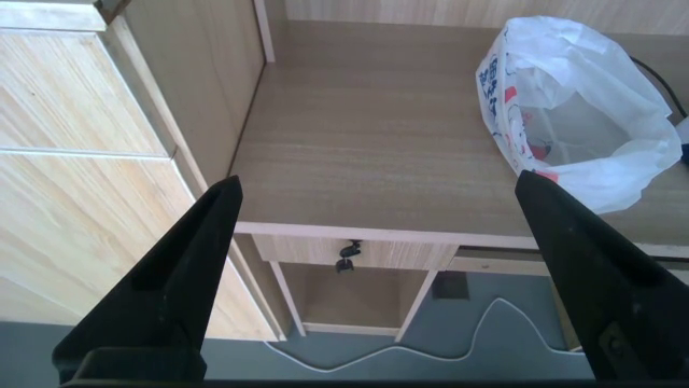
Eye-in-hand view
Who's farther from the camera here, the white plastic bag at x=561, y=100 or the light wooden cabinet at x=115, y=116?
white plastic bag

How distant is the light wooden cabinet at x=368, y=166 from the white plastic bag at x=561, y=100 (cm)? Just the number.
35.0

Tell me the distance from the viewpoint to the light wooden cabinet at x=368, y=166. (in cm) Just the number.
49.9

